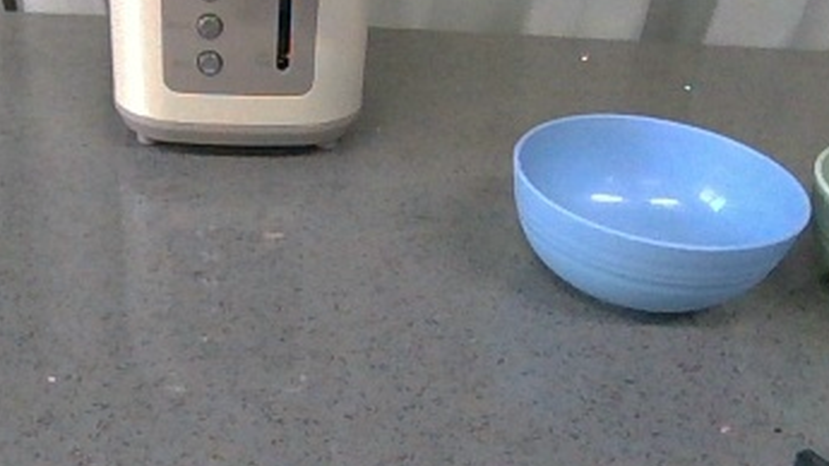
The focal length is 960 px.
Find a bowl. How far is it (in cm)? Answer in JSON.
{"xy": [654, 214], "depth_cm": 50.2}
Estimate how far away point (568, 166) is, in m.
0.503
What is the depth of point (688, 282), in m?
0.411
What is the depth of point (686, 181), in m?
0.502
